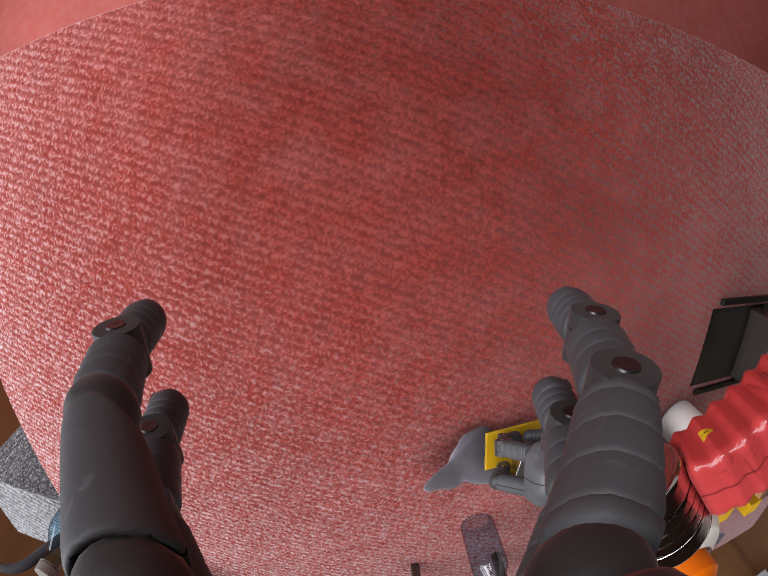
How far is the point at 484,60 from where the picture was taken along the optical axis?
1.045 ft

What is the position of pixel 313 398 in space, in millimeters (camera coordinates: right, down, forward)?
(-78, 122, 423)

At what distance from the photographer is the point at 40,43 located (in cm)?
26.3

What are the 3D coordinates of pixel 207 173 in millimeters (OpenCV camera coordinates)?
(-165, -107, 337)

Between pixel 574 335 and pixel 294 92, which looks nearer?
pixel 574 335

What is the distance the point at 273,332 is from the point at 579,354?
34.4 cm

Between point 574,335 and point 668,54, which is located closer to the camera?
point 574,335

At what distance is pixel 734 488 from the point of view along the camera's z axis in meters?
0.15

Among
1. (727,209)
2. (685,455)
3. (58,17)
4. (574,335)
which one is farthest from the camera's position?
(58,17)

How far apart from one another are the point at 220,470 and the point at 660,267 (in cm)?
61.2

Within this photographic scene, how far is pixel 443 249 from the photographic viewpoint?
377mm

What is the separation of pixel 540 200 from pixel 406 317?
0.18 meters

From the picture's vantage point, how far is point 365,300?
38.8cm

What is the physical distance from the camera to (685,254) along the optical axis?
1.303 feet

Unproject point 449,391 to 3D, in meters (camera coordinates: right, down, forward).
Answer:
(0.073, 0.116, 0.431)

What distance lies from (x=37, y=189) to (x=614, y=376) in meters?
0.52

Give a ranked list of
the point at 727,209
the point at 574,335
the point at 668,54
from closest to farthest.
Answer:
the point at 574,335
the point at 668,54
the point at 727,209

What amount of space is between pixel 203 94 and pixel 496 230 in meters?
0.31

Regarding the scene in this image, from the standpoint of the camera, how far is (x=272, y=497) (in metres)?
0.47

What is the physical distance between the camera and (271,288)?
0.38m

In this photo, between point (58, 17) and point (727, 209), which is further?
point (58, 17)

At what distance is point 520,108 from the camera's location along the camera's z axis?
33.5cm

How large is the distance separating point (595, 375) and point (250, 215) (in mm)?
338
